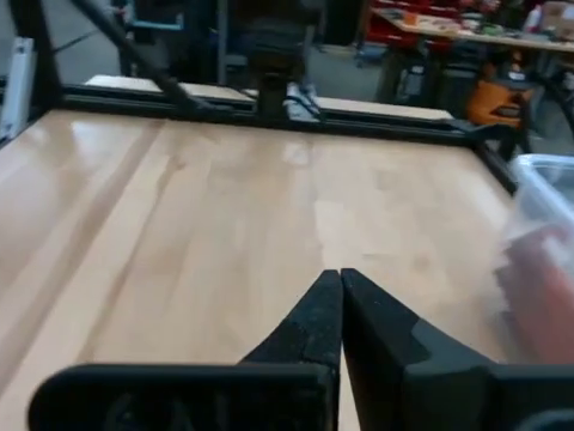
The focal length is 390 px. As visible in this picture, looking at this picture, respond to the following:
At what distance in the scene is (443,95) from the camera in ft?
8.711

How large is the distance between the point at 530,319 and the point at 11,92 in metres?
0.685

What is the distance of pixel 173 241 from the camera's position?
0.405 m

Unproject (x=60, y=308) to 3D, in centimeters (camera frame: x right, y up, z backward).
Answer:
(-18.8, -7.7, -32.5)

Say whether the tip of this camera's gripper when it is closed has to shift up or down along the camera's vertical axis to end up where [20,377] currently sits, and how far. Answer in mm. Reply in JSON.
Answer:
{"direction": "down", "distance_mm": 95}

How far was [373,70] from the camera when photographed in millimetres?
3754

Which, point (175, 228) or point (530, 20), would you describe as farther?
point (530, 20)

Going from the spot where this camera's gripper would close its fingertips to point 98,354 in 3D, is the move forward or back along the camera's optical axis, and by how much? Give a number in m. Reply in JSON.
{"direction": "forward", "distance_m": 0.185}

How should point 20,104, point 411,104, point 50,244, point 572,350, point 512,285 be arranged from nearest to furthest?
point 572,350 → point 512,285 → point 50,244 → point 20,104 → point 411,104

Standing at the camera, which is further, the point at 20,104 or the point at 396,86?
the point at 396,86

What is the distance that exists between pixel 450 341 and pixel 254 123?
2.024 ft

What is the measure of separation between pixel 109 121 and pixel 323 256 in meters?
0.421

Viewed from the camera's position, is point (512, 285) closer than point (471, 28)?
Yes

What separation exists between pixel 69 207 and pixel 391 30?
327.5cm

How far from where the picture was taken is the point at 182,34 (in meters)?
2.326

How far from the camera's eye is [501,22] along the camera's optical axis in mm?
2884

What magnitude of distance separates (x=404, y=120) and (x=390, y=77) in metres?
2.318

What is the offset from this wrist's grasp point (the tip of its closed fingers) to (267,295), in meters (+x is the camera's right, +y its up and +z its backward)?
(-0.032, -0.054, -0.249)

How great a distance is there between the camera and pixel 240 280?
36.9cm

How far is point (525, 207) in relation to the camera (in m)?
0.309

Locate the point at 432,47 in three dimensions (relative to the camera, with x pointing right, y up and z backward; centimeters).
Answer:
(107.0, 123.8, -280.1)

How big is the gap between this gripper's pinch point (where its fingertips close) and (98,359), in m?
0.255

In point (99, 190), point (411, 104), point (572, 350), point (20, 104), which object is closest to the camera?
point (572, 350)

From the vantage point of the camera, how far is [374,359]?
0.071m

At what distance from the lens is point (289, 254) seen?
0.405 metres

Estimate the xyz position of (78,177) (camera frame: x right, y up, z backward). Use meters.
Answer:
(-0.255, 0.046, -0.479)

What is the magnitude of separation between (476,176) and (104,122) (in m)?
0.584
